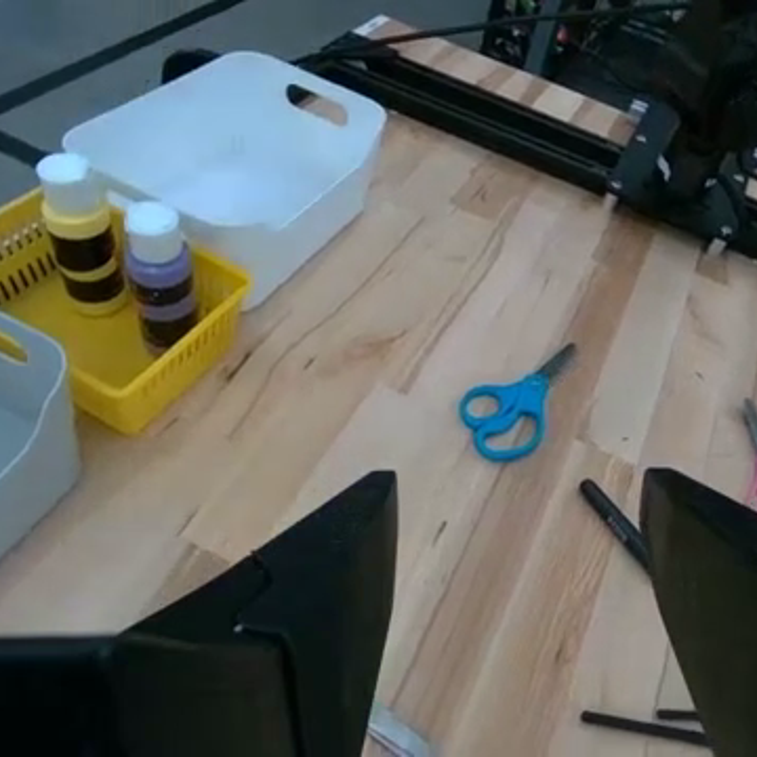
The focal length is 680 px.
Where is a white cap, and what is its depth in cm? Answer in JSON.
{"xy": [150, 219], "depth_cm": 35.3}
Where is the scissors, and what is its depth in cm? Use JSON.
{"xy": [518, 398], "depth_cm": 45.4}
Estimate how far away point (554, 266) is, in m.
0.564
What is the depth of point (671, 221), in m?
0.629
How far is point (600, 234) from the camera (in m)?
0.608
